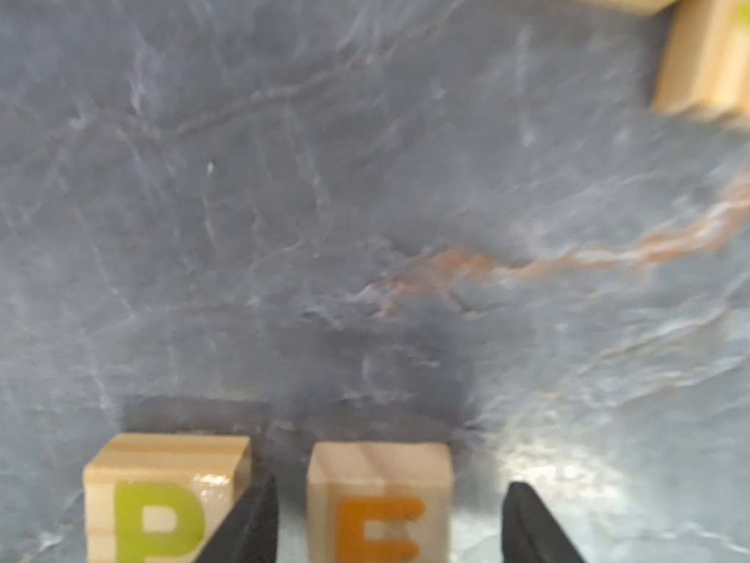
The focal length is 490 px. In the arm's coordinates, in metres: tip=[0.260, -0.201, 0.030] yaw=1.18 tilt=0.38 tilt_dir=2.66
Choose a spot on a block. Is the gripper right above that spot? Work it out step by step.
Block: at (377, 487)
Where the gripper would land: (372, 506)
Offset right in the image ≈ 0.001 m
Offset up in the image ≈ 0.004 m
Image right, in the arm's axes = (cos(yaw), sin(yaw)) = (cos(1.18), sin(1.18)) = (0.381, 0.925)
Image up, in the arm's axes = (-sin(yaw), cos(yaw)) = (-0.925, 0.381)
Move = offset right × image right + offset up × image up = 0.001 × (0.381, 0.925) + 0.004 × (-0.925, 0.381) = (-0.003, 0.002) m
Goal = tip + move = (0.260, -0.201) + (-0.003, 0.002) = (0.257, -0.199) m
Length of the move = √((-0.003)² + 0.002²) = 0.004 m
Lined up (within 0.02 m)? 0.004 < 0.02, so yes
